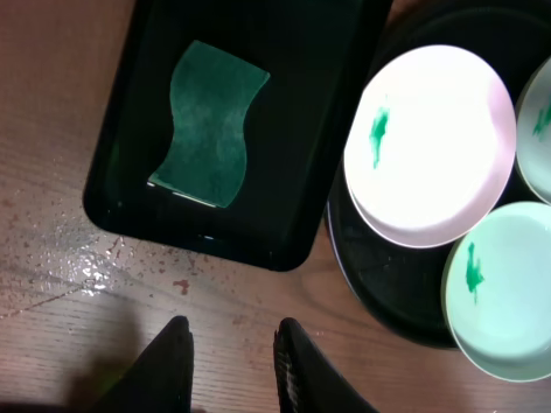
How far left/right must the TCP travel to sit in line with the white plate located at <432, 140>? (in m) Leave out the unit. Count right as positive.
+0.191
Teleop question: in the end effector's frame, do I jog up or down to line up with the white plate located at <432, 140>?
down
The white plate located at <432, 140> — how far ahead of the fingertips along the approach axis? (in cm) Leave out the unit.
28.3
